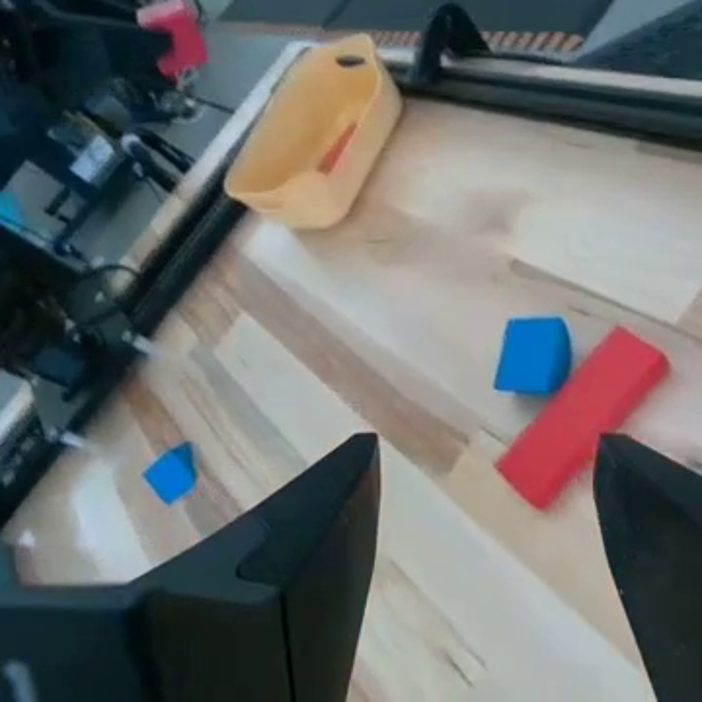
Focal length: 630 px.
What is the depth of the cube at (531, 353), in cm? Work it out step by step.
Physical span ~ 3.4 cm
Edge pixels: (502, 350), (570, 359)
Span in pixels = sqrt((570 - 502)**2 + (359 - 350)**2) = 69 px
Distance from the camera = focal length * physical span / span in pixels = 630 * 3.4 / 69 = 31.0 cm
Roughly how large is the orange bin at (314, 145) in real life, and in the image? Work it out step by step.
Physical span ~ 16.4 cm
Edge pixels: (272, 219), (374, 43)
Span in pixels = sqrt((374 - 272)**2 + (219 - 43)**2) = 203 px
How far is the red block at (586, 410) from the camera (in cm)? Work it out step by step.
Physical span ~ 8.9 cm
Edge pixels: (517, 489), (645, 344)
Span in pixels = sqrt((645 - 517)**2 + (489 - 344)**2) = 193 px
Distance from the camera = focal length * physical span / span in pixels = 630 * 8.9 / 193 = 29.1 cm
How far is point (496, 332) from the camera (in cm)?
36.0
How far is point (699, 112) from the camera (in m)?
0.332
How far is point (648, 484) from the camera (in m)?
0.084
